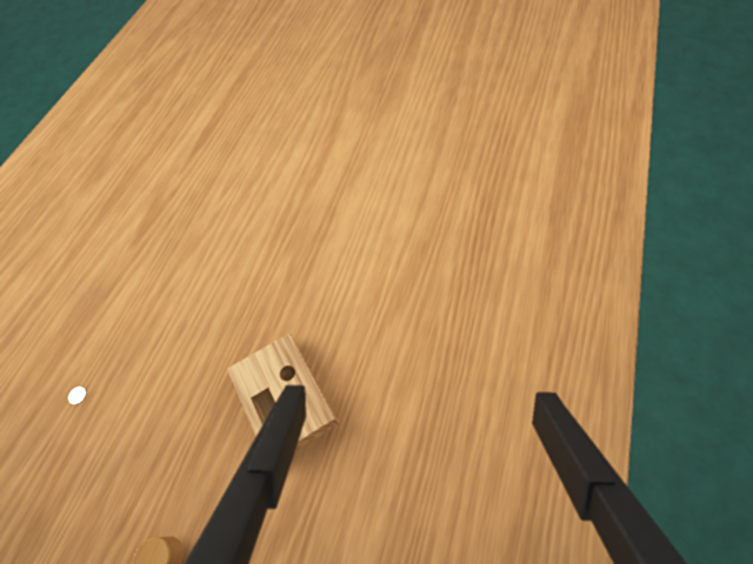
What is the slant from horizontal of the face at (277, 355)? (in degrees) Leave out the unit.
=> 0
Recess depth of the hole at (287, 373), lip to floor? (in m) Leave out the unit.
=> 0.021
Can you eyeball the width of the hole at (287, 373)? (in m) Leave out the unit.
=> 0.017
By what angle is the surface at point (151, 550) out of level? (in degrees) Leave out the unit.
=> 0
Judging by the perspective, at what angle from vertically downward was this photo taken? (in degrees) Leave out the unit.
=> 28
